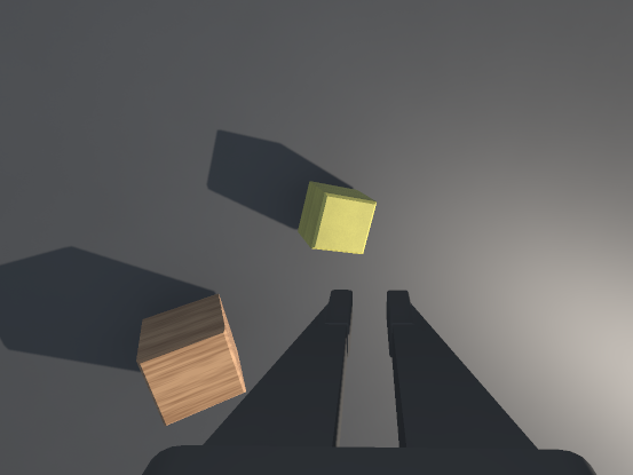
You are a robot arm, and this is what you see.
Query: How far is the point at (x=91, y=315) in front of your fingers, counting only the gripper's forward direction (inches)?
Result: The approach depth from the fingertips to the point at (x=91, y=315) is about 2.2 in.
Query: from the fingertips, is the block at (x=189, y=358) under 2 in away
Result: no
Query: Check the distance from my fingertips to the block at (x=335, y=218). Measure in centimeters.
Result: Straight-line range from the fingertips to the block at (x=335, y=218): 7.9 cm.
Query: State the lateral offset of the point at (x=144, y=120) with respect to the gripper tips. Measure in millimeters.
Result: The left/right gap between the gripper fingers and the point at (x=144, y=120) measures 111 mm to the left.
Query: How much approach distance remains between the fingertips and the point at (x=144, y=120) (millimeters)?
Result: For the fingertips to be even with the point at (x=144, y=120), the arm must advance 65 mm.
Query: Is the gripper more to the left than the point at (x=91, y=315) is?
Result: no
